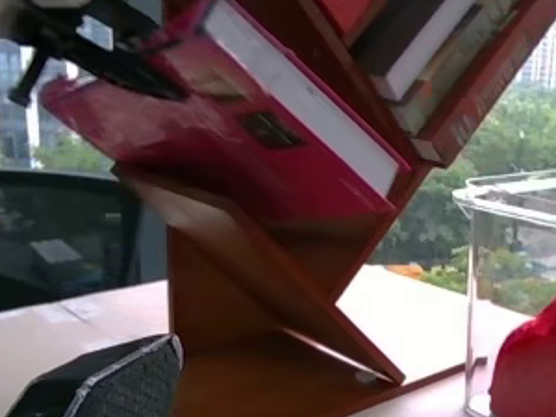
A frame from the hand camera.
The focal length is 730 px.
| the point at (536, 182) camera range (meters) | 0.59 |
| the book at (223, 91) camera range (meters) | 0.44 |
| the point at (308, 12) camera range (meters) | 0.47 |
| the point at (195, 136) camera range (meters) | 0.50 |
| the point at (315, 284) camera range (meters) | 0.53 |
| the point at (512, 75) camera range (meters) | 0.57 |
